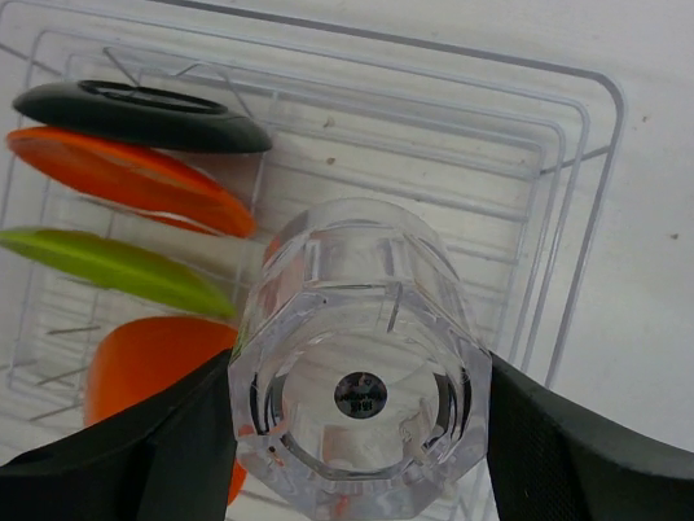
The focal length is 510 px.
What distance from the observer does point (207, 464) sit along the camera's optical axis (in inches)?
4.07

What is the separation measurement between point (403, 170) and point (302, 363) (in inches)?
10.90

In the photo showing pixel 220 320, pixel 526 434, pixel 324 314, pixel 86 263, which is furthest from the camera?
pixel 220 320

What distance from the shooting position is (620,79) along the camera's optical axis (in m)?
0.347

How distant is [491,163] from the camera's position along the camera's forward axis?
1.193 ft

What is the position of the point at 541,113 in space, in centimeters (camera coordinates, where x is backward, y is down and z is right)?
(-35.7, -10.3, 13.7)

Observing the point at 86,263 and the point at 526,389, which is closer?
the point at 526,389

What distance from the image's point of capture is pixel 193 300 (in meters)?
0.294

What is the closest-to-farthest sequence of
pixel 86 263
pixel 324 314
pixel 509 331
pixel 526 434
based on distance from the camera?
1. pixel 526 434
2. pixel 324 314
3. pixel 86 263
4. pixel 509 331

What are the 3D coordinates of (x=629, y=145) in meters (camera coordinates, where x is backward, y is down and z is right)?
(-0.347, -0.079, 0.196)

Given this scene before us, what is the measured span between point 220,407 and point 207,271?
0.987 feet

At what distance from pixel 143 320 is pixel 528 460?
278 mm

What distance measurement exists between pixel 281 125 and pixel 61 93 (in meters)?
0.155

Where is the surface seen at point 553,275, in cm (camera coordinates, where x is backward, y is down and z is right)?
(-35.8, 1.1, 14.7)

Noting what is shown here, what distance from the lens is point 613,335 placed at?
35.1 centimetres

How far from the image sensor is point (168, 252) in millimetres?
408

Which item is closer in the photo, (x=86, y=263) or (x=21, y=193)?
(x=86, y=263)

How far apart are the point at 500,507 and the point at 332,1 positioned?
14.47 inches

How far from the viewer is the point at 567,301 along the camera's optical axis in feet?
1.167

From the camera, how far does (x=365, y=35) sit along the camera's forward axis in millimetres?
377

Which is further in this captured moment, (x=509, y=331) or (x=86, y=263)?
(x=509, y=331)

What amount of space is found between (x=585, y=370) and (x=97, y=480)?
0.358 meters

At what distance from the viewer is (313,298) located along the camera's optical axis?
0.114m
